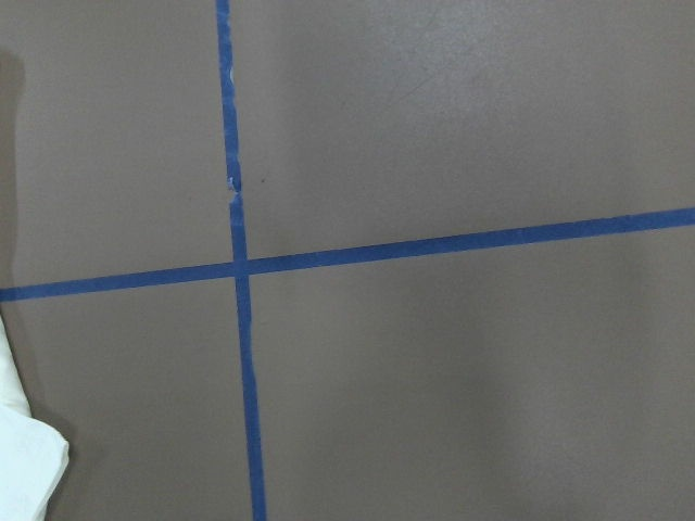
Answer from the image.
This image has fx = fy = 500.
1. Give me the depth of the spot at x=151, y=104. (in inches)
14.2 in
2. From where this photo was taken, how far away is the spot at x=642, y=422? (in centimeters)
28.8 cm
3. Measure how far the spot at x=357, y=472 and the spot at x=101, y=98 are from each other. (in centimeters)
31.8 cm
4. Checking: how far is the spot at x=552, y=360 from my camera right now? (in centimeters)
29.9 cm
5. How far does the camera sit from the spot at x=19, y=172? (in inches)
14.9 in
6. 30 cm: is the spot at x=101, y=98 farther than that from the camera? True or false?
true
